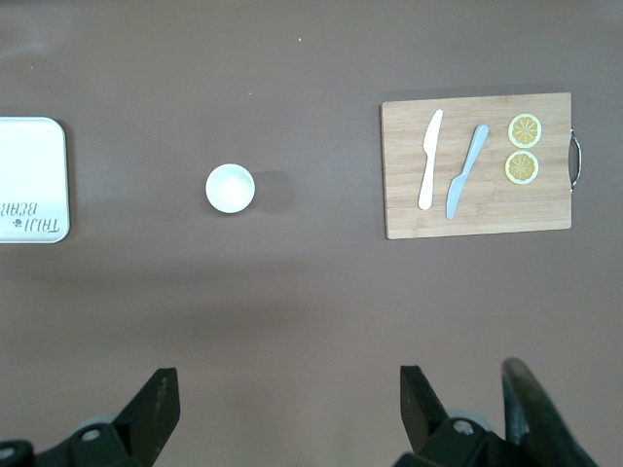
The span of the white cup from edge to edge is 7.7 centimetres.
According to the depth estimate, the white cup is 59.9 centimetres from the camera.
